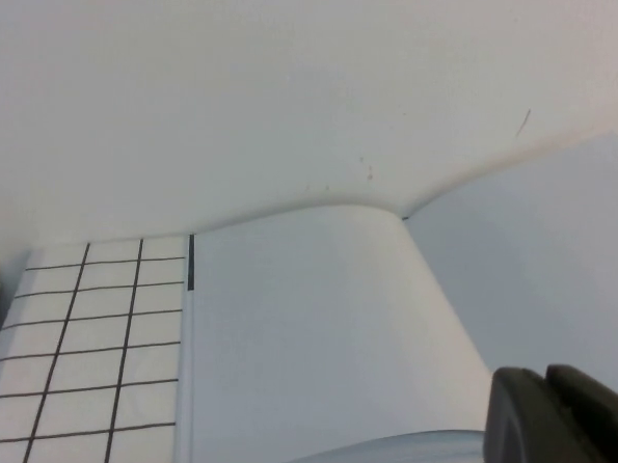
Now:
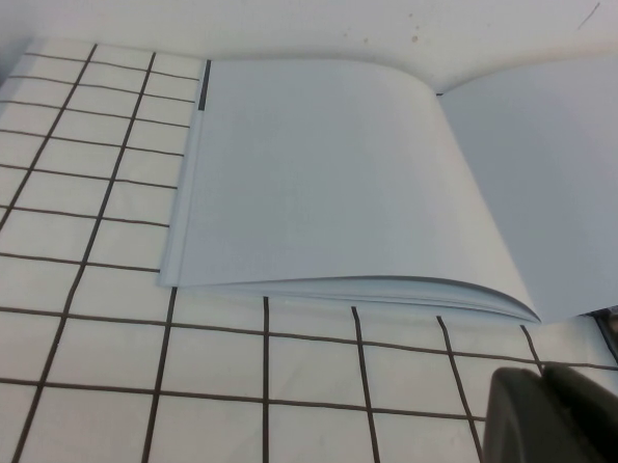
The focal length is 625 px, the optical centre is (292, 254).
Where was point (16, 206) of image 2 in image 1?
[36, 435]
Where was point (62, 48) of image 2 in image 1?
[59, 255]
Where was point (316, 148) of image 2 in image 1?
[298, 309]
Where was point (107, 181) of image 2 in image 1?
[114, 388]
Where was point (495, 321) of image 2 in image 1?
hidden
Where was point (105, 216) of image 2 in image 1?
[116, 427]
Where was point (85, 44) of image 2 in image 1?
[79, 246]
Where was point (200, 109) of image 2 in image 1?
[190, 289]
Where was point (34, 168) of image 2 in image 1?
[48, 391]
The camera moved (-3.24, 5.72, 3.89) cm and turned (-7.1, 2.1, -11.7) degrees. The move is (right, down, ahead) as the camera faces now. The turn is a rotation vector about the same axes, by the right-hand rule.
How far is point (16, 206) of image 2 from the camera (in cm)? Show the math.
In image 1: (36, 435)
Lens distortion: small
Without the rotation = (36, 435) rotated by (7.1, -2.1, 11.7) degrees = (-9, 299)
Parallax in y = 299 - 206 = 93 px
Pixels from centre = 299 - 254 = 45 px
Depth = (focal length * move down - pixels from centre * move ahead) / parallax = (625 * 5.72 - 45 * 3.89) / 93 = (3575 - 175.05) / 93 = 3399.95 / 93 = 36.6 cm
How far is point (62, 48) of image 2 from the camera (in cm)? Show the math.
In image 1: (59, 255)
Lens distortion: small
Without the rotation = (59, 255) rotated by (7.1, -2.1, 11.7) degrees = (42, 126)
Parallax in y = 126 - 48 = 78 px
Pixels from centre = 126 - 254 = -128 px
Depth = (focal length * move down - pixels from centre * move ahead) / parallax = (625 * 5.72 - (-128) * 3.89) / 78 = (3575 - (-497.92)) / 78 = 4072.92 / 78 = 52.2 cm
